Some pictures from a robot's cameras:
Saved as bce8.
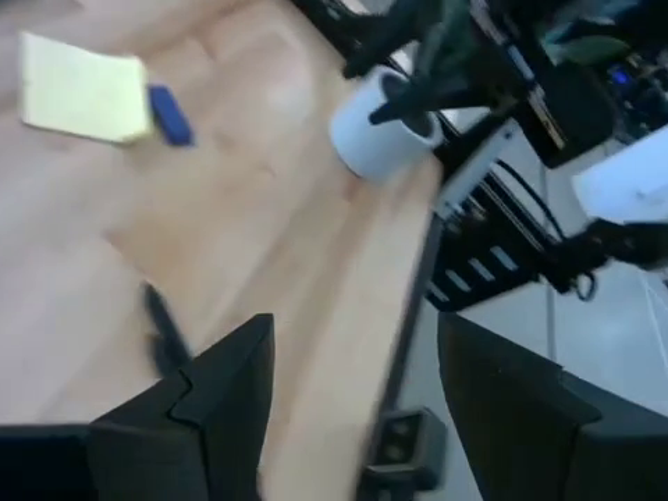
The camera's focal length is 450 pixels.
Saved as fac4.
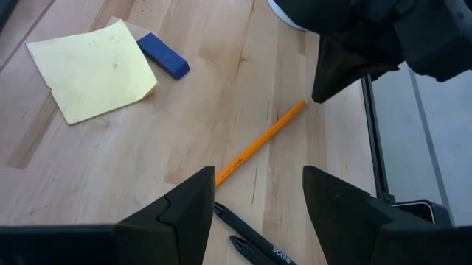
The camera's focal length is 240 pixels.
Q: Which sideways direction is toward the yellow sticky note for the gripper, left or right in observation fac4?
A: left
